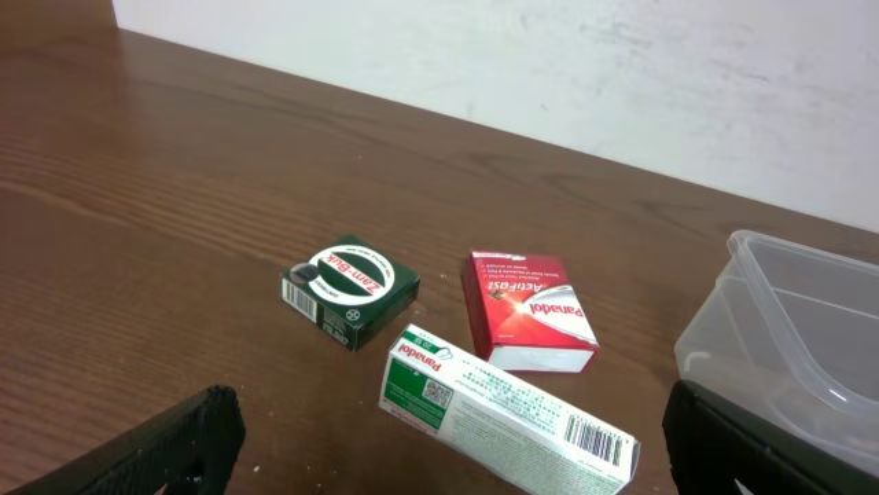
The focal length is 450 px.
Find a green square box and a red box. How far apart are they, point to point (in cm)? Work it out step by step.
Green square box: pixel (349, 288), depth ≈ 28.0 cm
Red box: pixel (529, 323), depth ≈ 28.1 cm
Difference across the image ≈ 11.5 cm
Depth difference = 28.1 - 28.0 = 0.1 cm
Distance = sqrt(difference across the image^2 + depth difference^2) = sqrt(11.5^2 + 0.1^2) = 11.5 cm
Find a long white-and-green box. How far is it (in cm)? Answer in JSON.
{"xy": [547, 447], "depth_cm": 19.9}
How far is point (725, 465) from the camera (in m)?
0.075
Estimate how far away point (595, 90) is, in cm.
53.6
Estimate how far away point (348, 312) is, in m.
0.264
